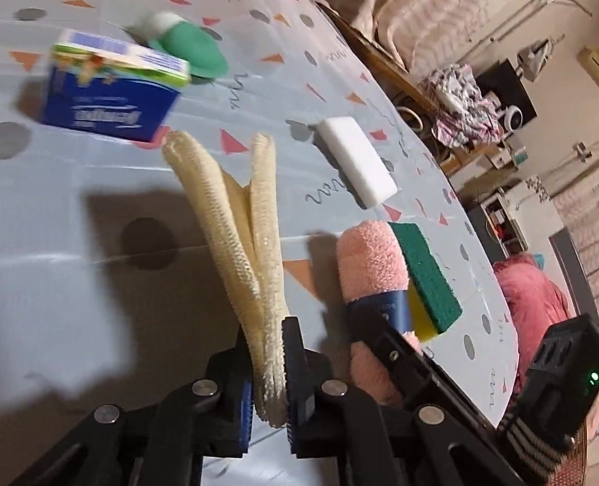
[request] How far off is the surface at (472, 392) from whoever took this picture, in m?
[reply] around 0.277 m
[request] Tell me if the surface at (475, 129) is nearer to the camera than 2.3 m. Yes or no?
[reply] yes
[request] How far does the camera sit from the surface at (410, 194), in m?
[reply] around 0.388 m
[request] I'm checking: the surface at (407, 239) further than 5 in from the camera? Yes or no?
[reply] yes
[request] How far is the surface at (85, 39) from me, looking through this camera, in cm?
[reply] around 10.0 cm
